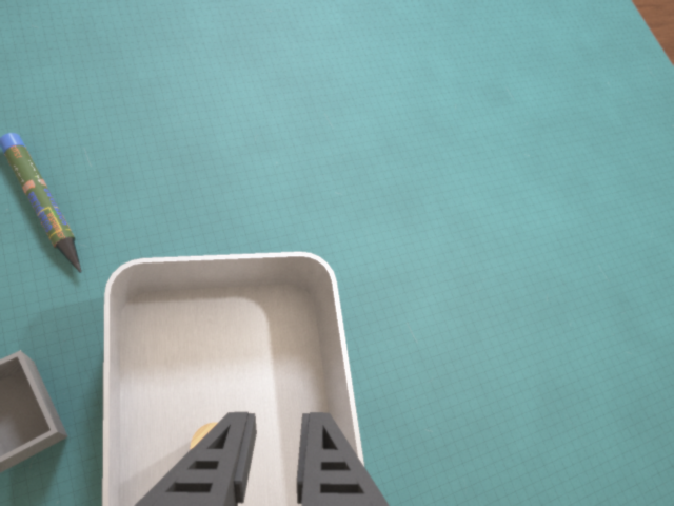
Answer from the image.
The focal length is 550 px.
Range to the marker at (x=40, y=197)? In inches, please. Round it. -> 18
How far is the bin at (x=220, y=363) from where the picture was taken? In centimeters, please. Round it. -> 47
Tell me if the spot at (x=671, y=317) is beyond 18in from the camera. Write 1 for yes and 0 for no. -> 1
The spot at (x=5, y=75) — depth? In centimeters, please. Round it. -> 52
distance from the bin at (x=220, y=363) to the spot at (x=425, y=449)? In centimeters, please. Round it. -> 20
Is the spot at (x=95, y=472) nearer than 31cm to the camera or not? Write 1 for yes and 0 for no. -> 0
